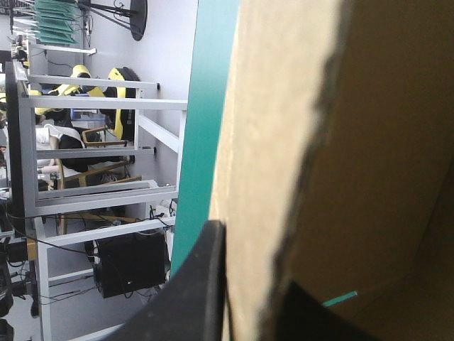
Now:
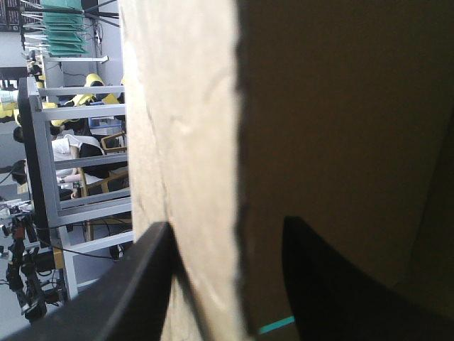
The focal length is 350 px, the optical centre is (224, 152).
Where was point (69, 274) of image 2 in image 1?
[41, 267]
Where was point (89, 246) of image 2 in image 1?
[64, 240]
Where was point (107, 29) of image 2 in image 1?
[98, 21]
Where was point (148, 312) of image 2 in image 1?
on the gripper
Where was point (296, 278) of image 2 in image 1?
on the gripper
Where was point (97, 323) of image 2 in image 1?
on the gripper
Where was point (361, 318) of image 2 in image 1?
on the gripper
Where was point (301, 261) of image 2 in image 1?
on the gripper
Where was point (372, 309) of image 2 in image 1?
on the gripper
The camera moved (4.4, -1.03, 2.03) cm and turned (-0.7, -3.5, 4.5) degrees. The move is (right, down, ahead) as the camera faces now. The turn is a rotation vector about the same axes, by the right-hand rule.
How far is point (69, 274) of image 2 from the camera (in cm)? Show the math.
Same point in image 1: (41, 267)
Lens distortion: small
Corrected for the turn = (41, 267) rotated by (0.7, 3.5, -4.5) degrees = (77, 272)
Disparity in x = 77 - 69 = 8 px, too small to triangulate
Estimated depth ~ 266.4 cm
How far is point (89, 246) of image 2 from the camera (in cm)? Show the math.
Same point in image 1: (64, 240)
Lens distortion: small
Corrected for the turn = (64, 240) rotated by (0.7, 3.5, -4.5) degrees = (97, 244)
Disparity in x = 97 - 89 = 8 px, too small to triangulate
Estimated depth ~ 241.9 cm
